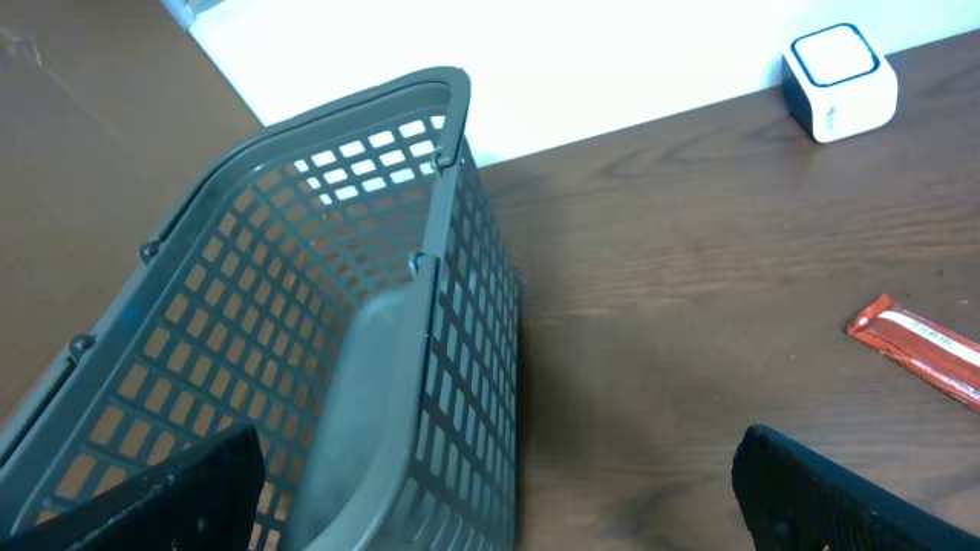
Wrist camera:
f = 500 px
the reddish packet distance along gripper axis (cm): 24.7
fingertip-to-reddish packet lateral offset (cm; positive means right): 34.3
